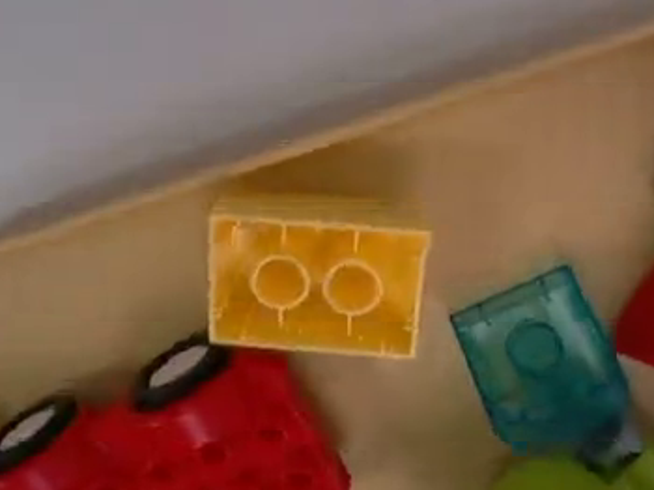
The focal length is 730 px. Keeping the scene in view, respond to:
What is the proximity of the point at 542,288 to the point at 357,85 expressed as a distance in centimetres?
6.6

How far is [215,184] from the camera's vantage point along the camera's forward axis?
179mm

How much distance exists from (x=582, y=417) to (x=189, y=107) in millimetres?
122

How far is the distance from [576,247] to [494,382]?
0.128ft

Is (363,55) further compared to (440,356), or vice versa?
(440,356)

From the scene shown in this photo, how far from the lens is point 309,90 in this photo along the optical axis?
6.82 inches

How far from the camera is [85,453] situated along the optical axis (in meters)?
0.185

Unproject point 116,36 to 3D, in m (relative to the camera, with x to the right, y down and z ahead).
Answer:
(-0.050, -0.049, 0.174)

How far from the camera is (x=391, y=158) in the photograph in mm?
175

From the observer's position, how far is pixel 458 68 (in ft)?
0.549

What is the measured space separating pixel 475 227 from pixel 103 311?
0.328ft

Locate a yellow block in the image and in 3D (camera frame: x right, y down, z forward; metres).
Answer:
[318,277], at (-0.002, 0.007, 0.165)

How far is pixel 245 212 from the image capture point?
16.1 cm

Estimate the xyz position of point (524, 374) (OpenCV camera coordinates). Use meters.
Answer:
(0.048, 0.032, 0.177)

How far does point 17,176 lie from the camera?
187mm

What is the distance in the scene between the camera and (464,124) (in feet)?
0.561

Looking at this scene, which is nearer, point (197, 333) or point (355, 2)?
point (355, 2)
